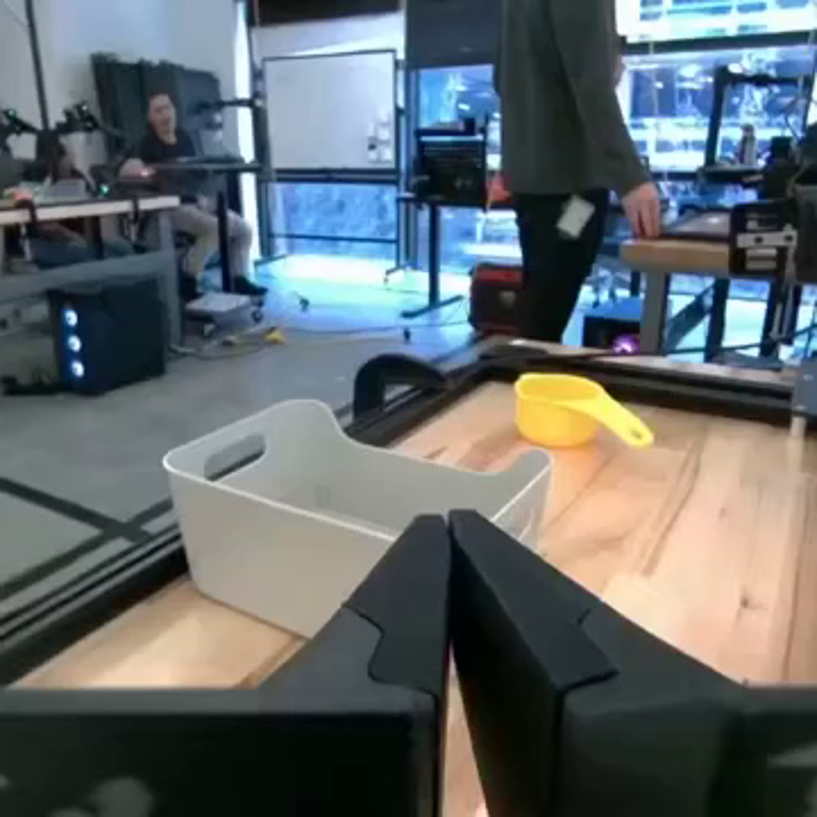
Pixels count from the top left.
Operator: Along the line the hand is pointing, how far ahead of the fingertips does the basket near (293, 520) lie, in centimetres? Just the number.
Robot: 22.5
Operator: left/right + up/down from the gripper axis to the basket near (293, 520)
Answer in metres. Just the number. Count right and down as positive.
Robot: -0.051, 0.116
